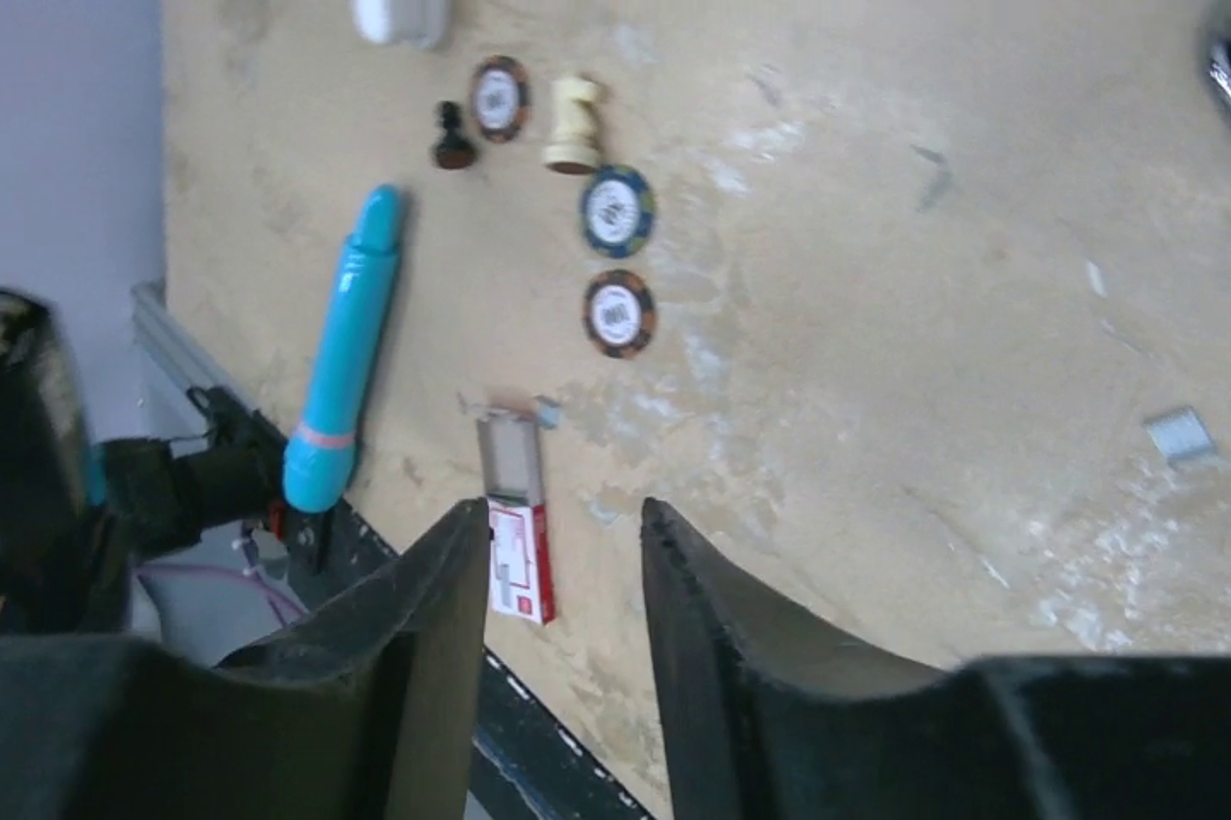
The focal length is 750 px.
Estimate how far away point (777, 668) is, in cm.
6.6
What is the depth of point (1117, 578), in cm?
22.4
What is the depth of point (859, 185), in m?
0.25
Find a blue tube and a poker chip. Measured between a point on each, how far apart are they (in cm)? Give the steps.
Blue tube: pixel (323, 439), depth ~ 48.5 cm
Poker chip: pixel (619, 315), depth ~ 33.3 cm
Difference in the image plane ~ 19.3 cm
Depth difference = 48.5 - 33.3 = 15.2 cm
Total distance = sqrt(difference in the image plane**2 + depth difference**2) = sqrt(19.3**2 + 15.2**2) = 24.6 cm
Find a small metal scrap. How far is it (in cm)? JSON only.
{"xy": [1183, 443], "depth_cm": 20.6}
